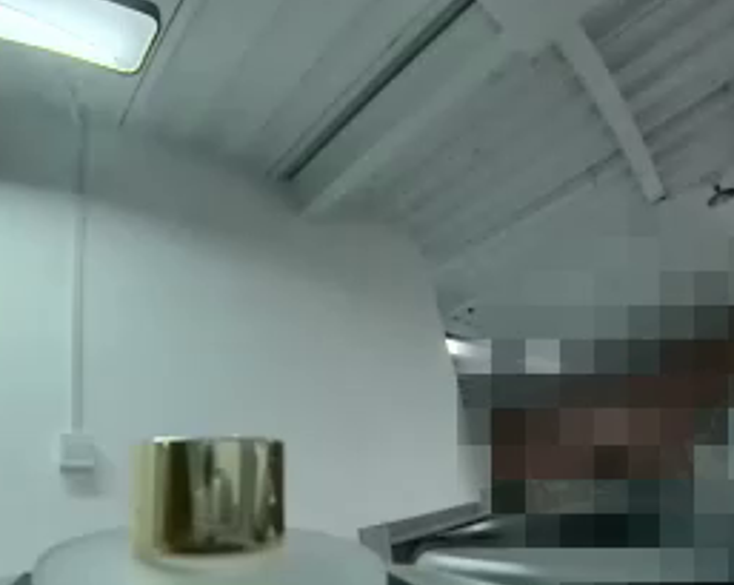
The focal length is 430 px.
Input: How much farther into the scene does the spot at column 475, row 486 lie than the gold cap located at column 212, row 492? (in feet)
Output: 6.8 ft
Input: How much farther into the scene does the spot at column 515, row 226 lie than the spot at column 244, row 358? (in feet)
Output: 4.6 ft
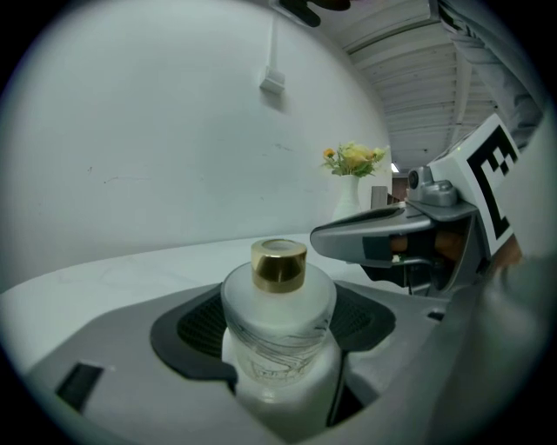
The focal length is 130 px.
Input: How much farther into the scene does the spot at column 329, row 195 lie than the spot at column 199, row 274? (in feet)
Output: 1.3 ft
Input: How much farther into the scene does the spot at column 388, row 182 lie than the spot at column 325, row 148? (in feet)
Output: 2.5 ft
